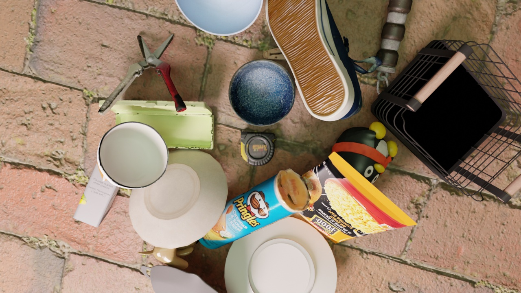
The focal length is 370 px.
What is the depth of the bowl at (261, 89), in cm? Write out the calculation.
Opposite edges: (228, 92), (295, 92)
Real size ≈ 11.8 cm
Apparent size = 295 - 228 = 67 px
Distance = focal length * real size / apparent size = 370 * 11.8 / 67 = 65.2 cm
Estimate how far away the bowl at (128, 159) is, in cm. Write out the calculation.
Opposite edges: (96, 155), (168, 155)
Real size ≈ 12.4 cm
Apparent size = 168 - 96 = 72 px
Distance = focal length * real size / apparent size = 370 * 12.4 / 72 = 63.7 cm
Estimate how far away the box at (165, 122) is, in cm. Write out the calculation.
Opposite edges: (115, 123), (213, 125)
Real size ≈ 18.0 cm
Apparent size = sqrt((213 - 115)^2 + (125 - 123)^2) = 98 px
Distance = focal length * real size / apparent size = 370 * 18.0 / 98 = 68.0 cm
